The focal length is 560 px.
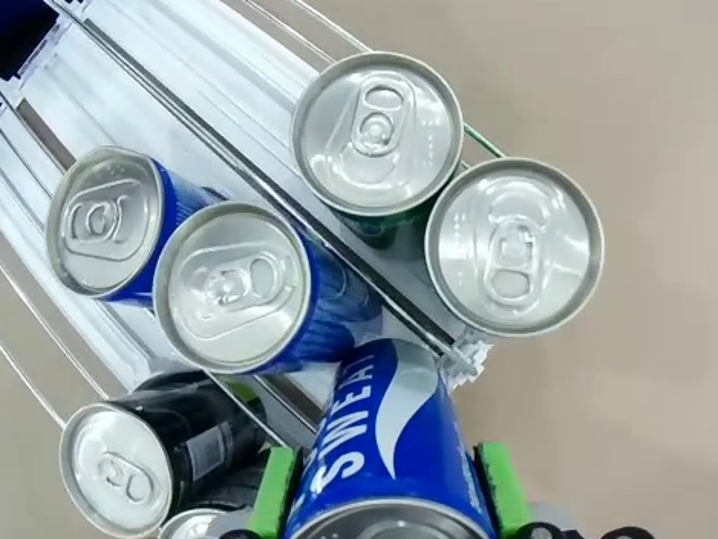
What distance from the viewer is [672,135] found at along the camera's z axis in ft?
0.932

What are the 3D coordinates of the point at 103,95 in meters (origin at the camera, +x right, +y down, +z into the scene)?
(-0.172, -0.118, 0.331)

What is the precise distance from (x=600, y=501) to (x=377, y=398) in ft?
0.681

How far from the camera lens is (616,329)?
0.281m

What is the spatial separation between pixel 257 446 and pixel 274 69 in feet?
0.700

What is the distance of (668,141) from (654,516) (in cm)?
22.3

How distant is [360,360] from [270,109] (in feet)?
0.593

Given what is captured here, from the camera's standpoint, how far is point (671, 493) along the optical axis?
267mm

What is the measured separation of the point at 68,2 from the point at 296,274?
0.334 m

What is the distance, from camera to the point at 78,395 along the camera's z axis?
32.1cm

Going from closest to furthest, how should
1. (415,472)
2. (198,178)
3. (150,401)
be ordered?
(415,472) < (150,401) < (198,178)

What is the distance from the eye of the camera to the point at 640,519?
26.8 cm

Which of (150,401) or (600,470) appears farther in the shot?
(600,470)

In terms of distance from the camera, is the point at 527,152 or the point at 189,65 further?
the point at 189,65

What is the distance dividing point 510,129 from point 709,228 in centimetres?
13.3

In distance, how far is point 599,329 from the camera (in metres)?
0.282

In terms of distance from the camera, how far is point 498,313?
15.3cm

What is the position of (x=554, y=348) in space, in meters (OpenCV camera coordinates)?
(0.107, 0.042, 0.285)

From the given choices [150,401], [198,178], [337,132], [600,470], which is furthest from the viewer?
[198,178]

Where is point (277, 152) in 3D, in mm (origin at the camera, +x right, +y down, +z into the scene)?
(-46, -67, 308)

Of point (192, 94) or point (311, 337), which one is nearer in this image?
point (311, 337)

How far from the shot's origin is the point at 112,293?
173 millimetres

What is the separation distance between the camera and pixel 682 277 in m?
0.277
